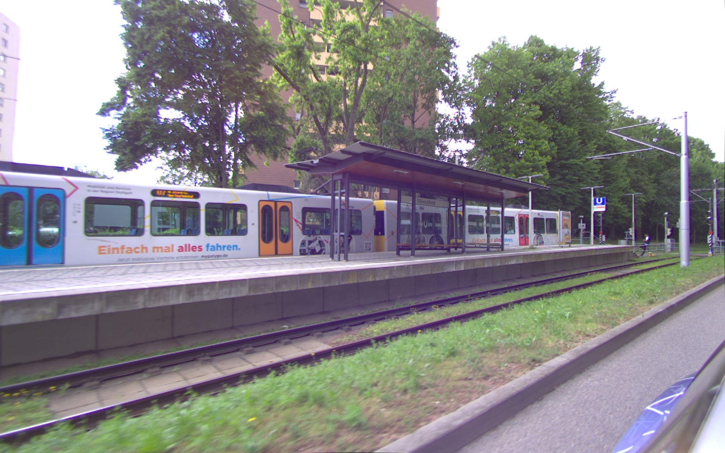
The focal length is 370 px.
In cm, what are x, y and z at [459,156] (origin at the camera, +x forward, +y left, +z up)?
(3175, -860, 537)

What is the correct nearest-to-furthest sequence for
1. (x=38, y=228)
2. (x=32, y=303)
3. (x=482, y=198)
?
(x=32, y=303)
(x=38, y=228)
(x=482, y=198)

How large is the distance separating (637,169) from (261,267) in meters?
53.1

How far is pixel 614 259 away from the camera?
2437cm

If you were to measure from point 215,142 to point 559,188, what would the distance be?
32112mm

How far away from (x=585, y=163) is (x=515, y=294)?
1211 inches

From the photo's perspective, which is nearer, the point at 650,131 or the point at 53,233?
the point at 53,233

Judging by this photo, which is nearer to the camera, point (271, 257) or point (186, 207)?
point (271, 257)

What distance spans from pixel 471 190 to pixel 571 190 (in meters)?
25.3

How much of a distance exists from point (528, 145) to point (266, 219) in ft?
88.5

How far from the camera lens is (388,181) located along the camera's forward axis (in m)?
13.9

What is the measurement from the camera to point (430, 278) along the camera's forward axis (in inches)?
489

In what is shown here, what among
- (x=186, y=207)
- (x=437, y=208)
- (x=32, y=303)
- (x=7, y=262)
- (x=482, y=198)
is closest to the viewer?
(x=32, y=303)

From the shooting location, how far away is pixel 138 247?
1165 cm

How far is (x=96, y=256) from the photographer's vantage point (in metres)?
11.0

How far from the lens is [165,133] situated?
17.5 m

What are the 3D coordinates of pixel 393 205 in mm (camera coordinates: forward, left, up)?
(18676, -1799, 811)

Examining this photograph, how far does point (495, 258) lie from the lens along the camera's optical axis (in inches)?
544

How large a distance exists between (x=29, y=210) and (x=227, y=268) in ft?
18.7

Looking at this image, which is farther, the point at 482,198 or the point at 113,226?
the point at 482,198

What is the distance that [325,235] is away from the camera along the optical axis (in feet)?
52.6

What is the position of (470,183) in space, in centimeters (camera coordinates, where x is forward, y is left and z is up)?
(1532, -461, 152)

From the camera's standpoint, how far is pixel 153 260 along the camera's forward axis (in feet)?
39.0
